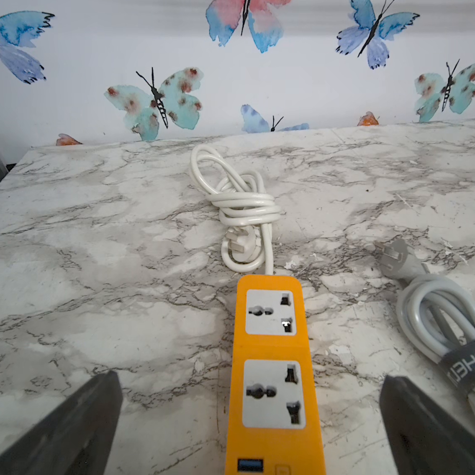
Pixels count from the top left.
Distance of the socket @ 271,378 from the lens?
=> 16.5 cm
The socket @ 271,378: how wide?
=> 3.4 cm
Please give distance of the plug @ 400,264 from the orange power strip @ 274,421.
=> 16.9 cm
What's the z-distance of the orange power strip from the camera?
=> 15.0 cm
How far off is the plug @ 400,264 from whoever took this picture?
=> 24.9 cm
